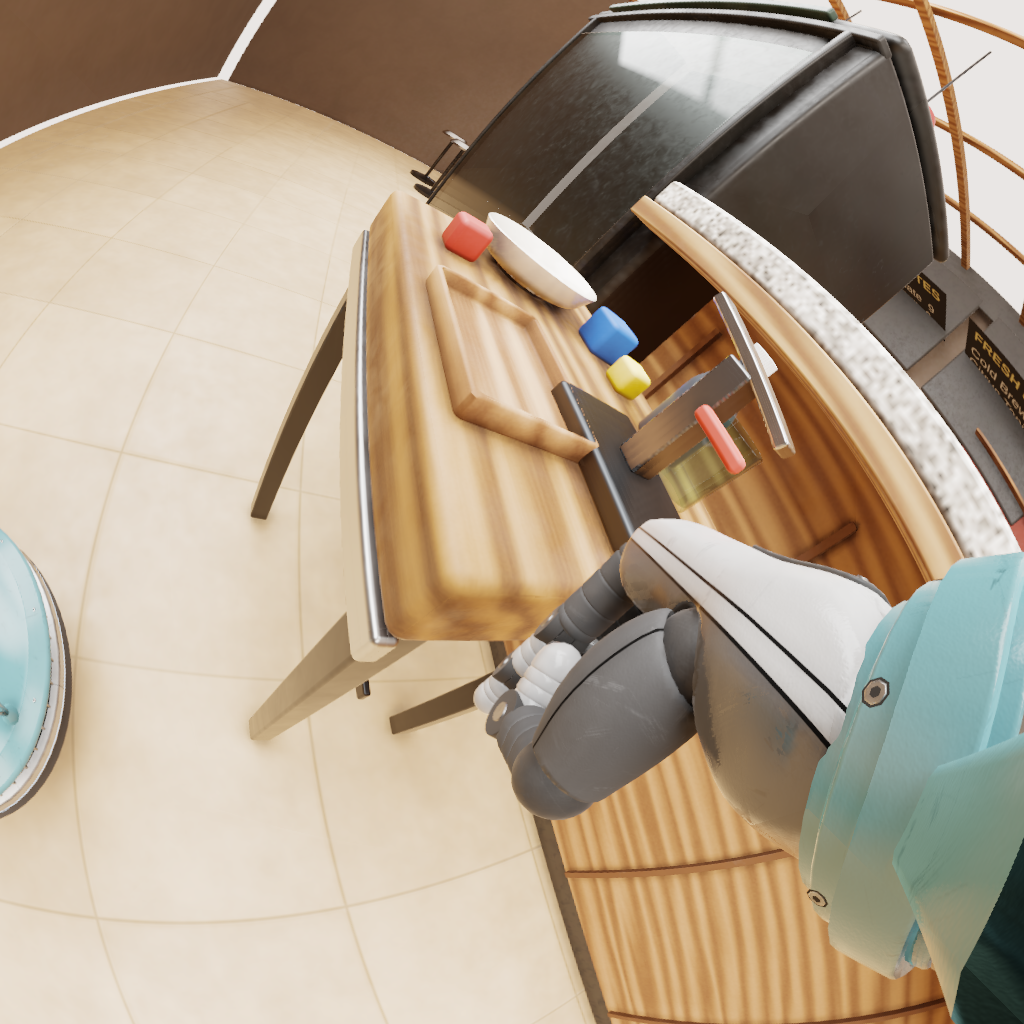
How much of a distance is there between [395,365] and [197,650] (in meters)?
0.780

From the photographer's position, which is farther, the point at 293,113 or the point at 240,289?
the point at 293,113

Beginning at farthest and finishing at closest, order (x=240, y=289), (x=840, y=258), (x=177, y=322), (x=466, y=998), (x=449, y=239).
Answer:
(x=240, y=289) → (x=177, y=322) → (x=840, y=258) → (x=466, y=998) → (x=449, y=239)

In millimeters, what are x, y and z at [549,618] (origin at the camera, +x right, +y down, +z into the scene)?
(13, 37, 150)

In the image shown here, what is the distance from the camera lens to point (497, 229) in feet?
1.484

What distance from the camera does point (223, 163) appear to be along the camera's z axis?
1691mm

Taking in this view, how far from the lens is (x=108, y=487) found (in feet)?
2.282

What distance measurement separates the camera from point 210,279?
1212mm

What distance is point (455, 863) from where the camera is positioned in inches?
29.97

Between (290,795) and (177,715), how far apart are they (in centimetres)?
26.8

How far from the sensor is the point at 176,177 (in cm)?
134.5

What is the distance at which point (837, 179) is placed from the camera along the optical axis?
25.54 inches

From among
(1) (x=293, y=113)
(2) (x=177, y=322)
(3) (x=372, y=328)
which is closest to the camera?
(3) (x=372, y=328)

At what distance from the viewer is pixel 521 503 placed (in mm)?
252

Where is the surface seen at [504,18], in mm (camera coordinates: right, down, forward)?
(-99, -6536, 3121)

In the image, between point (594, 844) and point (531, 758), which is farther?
point (594, 844)

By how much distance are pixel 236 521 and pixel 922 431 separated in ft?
4.200

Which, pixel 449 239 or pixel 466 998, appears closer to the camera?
pixel 449 239

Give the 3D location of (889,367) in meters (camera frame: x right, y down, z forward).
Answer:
(0.488, -0.187, 0.397)

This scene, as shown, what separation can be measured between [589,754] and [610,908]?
1097 millimetres

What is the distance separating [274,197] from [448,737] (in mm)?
2808

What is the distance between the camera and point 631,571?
11.5 centimetres

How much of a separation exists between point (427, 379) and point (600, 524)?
0.495 feet
